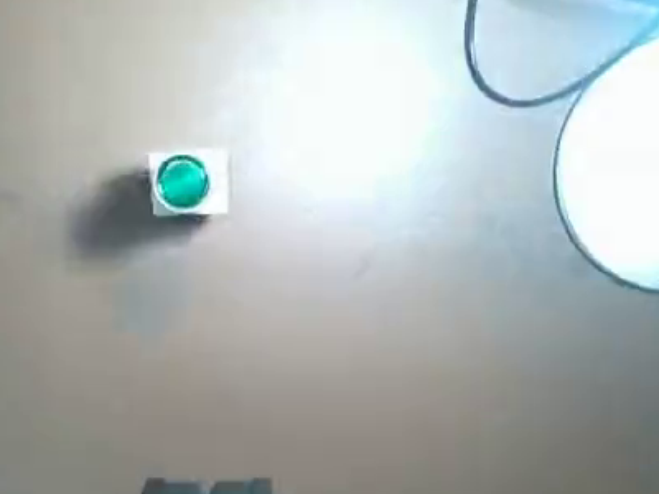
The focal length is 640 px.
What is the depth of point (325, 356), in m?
0.369
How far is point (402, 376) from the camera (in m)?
0.373
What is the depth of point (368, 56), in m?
0.340
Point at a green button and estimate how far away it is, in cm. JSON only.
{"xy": [183, 181], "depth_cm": 27.5}
